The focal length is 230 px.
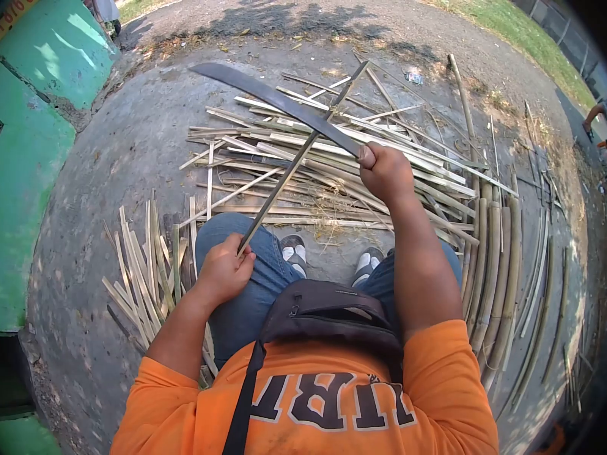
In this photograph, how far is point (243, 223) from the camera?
0.43 meters

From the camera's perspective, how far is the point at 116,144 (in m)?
0.89

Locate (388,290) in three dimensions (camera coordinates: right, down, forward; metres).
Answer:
(0.165, 0.120, 0.418)

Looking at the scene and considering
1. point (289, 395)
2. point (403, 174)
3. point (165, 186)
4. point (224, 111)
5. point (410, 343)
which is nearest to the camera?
point (289, 395)

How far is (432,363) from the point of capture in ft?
0.77

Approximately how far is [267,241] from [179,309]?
21.0 centimetres

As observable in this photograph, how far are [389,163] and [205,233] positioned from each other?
350mm

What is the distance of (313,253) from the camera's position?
2.610 feet

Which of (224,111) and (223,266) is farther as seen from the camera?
(224,111)

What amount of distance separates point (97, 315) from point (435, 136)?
174.0 centimetres

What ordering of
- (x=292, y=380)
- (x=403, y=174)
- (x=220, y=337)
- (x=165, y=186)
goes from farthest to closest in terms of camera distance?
(x=165, y=186) > (x=220, y=337) > (x=403, y=174) > (x=292, y=380)

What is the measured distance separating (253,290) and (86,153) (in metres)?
1.40

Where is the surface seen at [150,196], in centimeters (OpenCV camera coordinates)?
(-62.3, -13.0, 80.4)

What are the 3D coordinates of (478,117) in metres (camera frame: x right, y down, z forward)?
(1.027, -0.637, 0.955)

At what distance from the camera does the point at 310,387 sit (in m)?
0.24

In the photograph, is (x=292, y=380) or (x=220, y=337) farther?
(x=220, y=337)

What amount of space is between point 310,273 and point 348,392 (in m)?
0.54

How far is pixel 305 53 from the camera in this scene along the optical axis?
1.06 meters

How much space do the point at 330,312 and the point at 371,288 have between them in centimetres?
13.6

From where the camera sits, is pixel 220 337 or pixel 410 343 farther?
pixel 220 337

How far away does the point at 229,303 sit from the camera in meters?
0.40

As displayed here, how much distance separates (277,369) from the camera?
0.899 ft

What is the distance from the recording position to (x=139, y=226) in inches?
30.65
